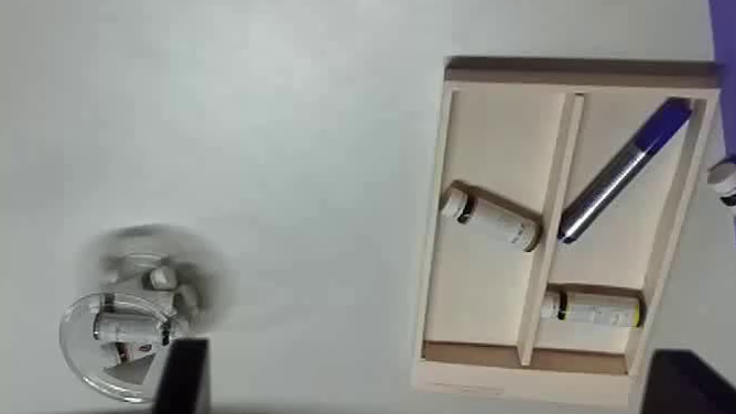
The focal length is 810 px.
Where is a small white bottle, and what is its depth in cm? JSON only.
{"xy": [576, 307], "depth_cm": 65.2}
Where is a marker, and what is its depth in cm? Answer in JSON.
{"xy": [669, 117], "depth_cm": 56.2}
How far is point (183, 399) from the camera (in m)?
0.13
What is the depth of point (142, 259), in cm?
72.2
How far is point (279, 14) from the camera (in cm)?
57.9
